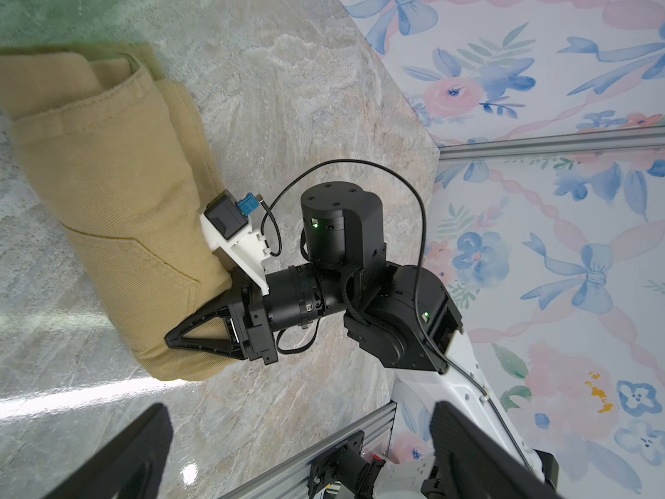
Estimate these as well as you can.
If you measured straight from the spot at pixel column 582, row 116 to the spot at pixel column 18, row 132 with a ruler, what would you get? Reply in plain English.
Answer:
Taking depth into account, the spot at pixel column 582, row 116 and the spot at pixel column 18, row 132 are 86.5 cm apart.
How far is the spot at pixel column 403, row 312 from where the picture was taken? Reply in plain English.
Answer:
The distance from the camera to the spot at pixel column 403, row 312 is 24.4 cm.
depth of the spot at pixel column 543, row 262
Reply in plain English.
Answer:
The camera is separated from the spot at pixel column 543, row 262 by 72.4 cm.
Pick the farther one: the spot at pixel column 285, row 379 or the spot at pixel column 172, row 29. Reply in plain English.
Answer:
Seen from the camera, of the spot at pixel column 285, row 379 and the spot at pixel column 172, row 29 the further one is the spot at pixel column 285, row 379.
